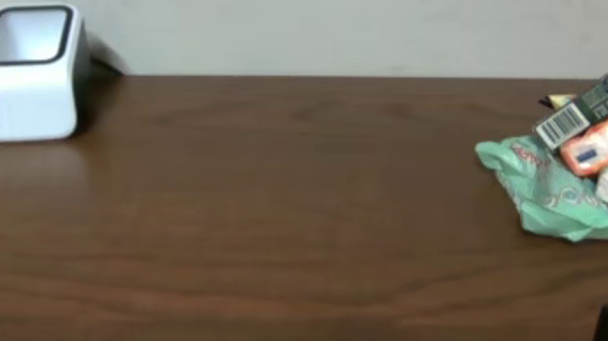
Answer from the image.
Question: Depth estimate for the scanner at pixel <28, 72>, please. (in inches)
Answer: 17.9

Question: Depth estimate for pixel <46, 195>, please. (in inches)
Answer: 16.4

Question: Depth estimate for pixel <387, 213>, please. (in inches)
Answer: 16.1

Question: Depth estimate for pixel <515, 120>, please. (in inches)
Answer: 21.1

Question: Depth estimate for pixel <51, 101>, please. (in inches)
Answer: 18.2

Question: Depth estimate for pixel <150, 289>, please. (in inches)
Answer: 13.3

